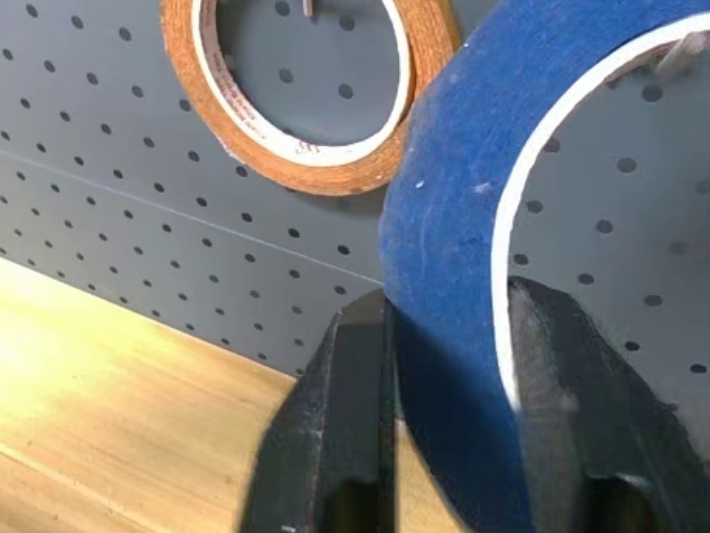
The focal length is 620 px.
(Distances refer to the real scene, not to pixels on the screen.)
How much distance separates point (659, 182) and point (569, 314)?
0.436 feet

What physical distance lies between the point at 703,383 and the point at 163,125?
0.250 meters

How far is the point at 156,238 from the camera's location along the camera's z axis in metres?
0.329

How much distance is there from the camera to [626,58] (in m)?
0.090

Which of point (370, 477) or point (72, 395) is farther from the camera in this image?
point (72, 395)

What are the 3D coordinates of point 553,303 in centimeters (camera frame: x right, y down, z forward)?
(3.0, 0.6, 8.9)

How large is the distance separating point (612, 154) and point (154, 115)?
19.2 centimetres

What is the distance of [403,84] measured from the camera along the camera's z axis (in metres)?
0.193

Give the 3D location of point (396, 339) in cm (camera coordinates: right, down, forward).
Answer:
(0.7, 1.1, 9.5)

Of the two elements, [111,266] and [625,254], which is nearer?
[625,254]

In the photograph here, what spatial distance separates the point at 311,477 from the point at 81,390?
0.964 ft

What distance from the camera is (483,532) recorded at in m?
0.091

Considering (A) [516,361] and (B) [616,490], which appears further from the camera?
(A) [516,361]

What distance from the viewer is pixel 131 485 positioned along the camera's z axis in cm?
29.0

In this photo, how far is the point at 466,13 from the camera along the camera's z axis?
0.183 m

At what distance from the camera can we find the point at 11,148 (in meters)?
0.340

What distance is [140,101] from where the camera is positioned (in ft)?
0.894
